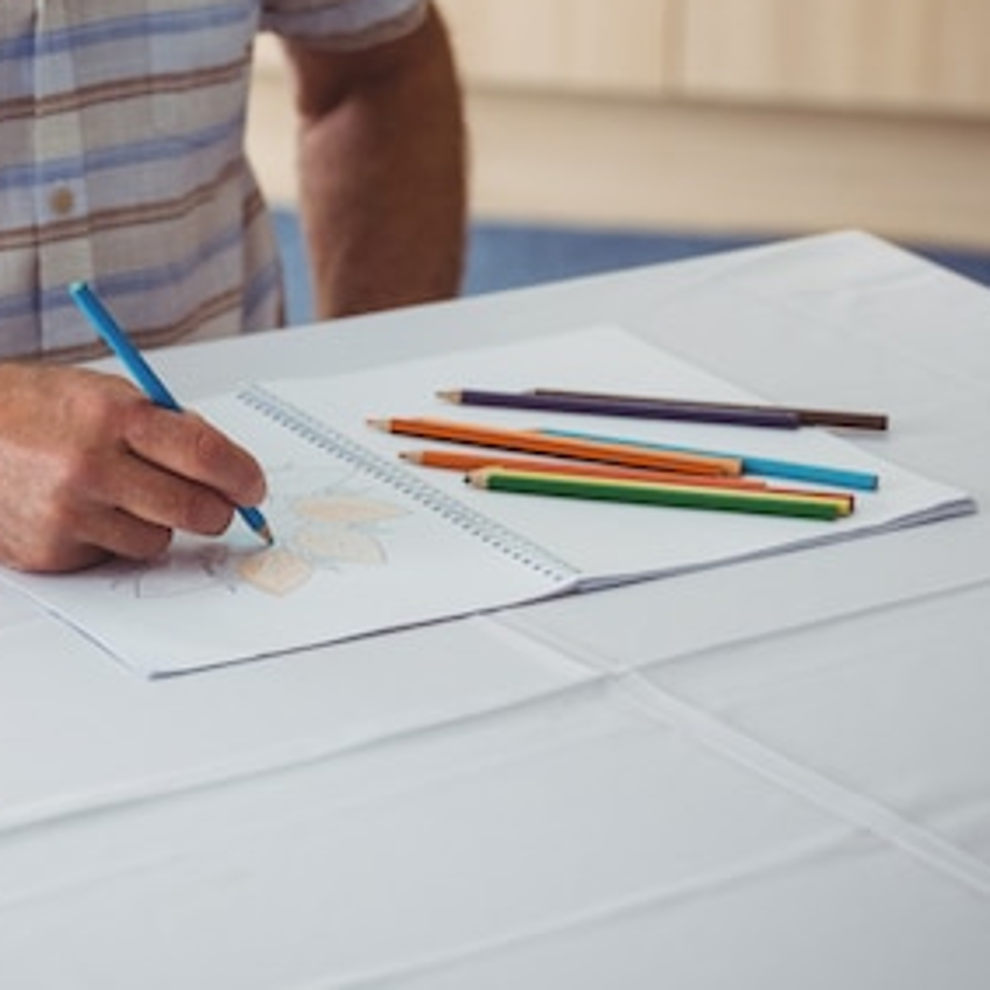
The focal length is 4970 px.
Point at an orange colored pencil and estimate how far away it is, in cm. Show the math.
Location: (564, 446)
Endpoints: (372, 421), (743, 470)
Size in the image = √((743 − 372)² + (470 − 421)²) = 374 px
Real size ≈ 16.7 cm
Depth = focal length × real size / size in the image = 4970 × 16.7 / 374 = 221.9 cm
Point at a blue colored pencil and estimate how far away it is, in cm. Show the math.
Location: (757, 463)
Endpoints: (543, 432), (879, 484)
Size in the image = √((879 − 543)² + (484 − 432)²) = 340 px
Real size ≈ 15.2 cm
Depth = focal length × real size / size in the image = 4970 × 15.2 / 340 = 222.2 cm
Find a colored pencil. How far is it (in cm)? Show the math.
Location: (666, 495)
Endpoints: (467, 477), (848, 508)
Size in the image = √((848 − 467)² + (508 − 477)²) = 382 px
Real size ≈ 16.8 cm
Depth = focal length × real size / size in the image = 4970 × 16.8 / 382 = 218.6 cm
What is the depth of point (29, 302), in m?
2.630
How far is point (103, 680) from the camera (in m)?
2.022
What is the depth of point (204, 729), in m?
1.980
